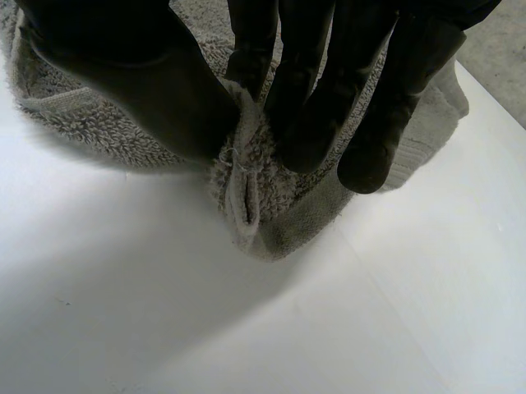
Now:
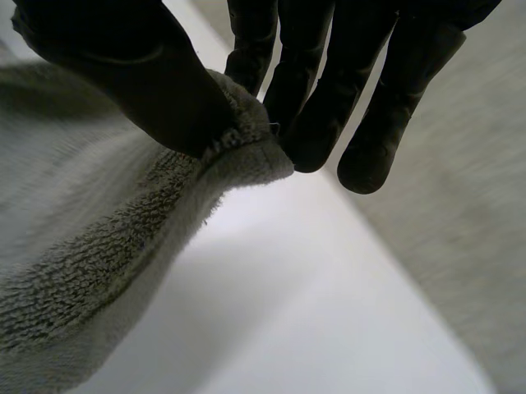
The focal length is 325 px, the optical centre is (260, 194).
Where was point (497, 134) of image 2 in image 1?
out of view
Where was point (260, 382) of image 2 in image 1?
[493, 239]
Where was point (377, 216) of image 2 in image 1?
out of view
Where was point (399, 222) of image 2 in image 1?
out of view
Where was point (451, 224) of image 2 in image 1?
out of view
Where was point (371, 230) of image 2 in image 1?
out of view
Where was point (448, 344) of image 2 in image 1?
out of view
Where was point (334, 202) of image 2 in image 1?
[491, 101]
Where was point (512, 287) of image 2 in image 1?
out of view
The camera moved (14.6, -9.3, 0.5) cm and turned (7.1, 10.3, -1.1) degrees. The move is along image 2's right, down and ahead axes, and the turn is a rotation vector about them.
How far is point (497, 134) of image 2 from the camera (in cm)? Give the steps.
Same point in image 1: out of view, so can't triangulate
Depth by eye ≈ 47.0 cm
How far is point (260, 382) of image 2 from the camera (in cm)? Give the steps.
Same point in image 1: (493, 239)
Lens distortion: small
With the camera's turn undone = (493, 239) rotated by (-7.1, -10.3, 1.1) degrees = (417, 278)
Disparity in x = 417 − 260 = 157 px
Pixels from centre = 417 − 260 = 157 px
Depth = (focal length × move right − pixels from centre × move ahead) ÷ disparity = (325 × 14.6 − 157 × 0.5) ÷ 157 = (4745 − 78.5) ÷ 157 = 4666.5 ÷ 157 = 29.7 cm
